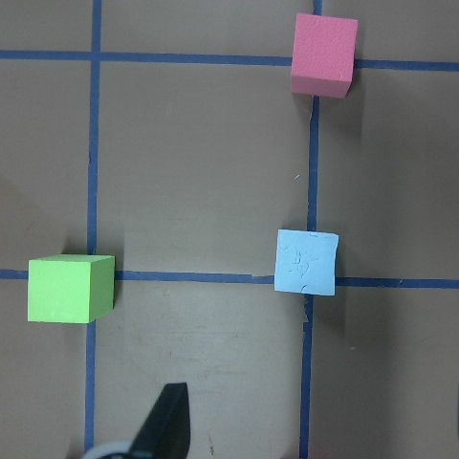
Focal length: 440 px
Operator: From the fingertips, how far forward (along the gripper axis) is the blue block, in centimeters? Just the number.
Robot: 27
